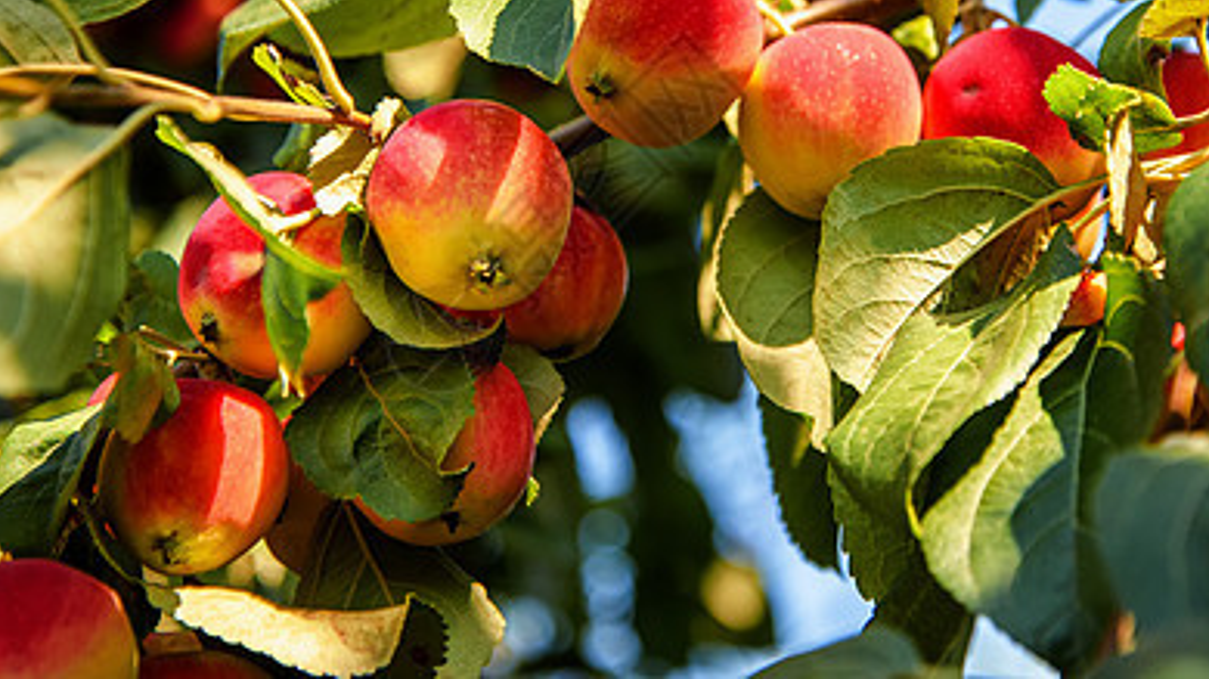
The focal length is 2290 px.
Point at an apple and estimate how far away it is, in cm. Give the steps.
Position in the image: (469, 203)
Edge pixels: (438, 106), (503, 305)
Span in the image = √((503 - 438)² + (305 - 106)²) = 209 px
Real span ≈ 4.6 cm
Depth = focal length · real span / span in the image = 2290 · 4.6 / 209 = 50.4 cm
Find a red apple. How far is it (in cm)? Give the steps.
Position in the image: (243, 283)
Edge pixels: (215, 203), (320, 373)
Span in the image = √((320 - 215)² + (373 - 203)²) = 200 px
Real span ≈ 4.6 cm
Depth = focal length · real span / span in the image = 2290 · 4.6 / 200 = 52.7 cm
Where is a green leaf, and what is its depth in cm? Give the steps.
Position in the image: (947, 382)
Edge pixels: (844, 485), (1074, 249)
Span in the image = √((1074 - 844)² + (485 - 249)²) = 330 px
Real span ≈ 6.9 cm
Depth = focal length · real span / span in the image = 2290 · 6.9 / 330 = 47.9 cm
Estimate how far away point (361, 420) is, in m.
0.52
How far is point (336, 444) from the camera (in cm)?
51.8
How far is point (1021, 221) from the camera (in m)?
0.53
